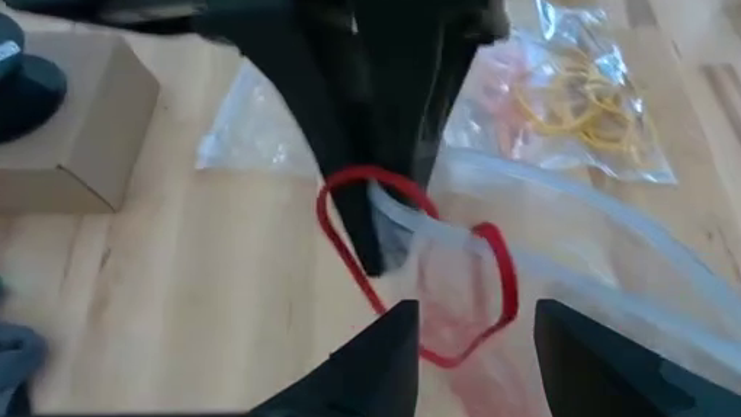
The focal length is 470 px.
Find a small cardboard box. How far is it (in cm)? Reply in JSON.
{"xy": [55, 172], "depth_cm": 25.6}
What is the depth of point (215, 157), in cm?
31.4
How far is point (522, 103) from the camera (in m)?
0.32
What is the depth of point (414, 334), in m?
0.09
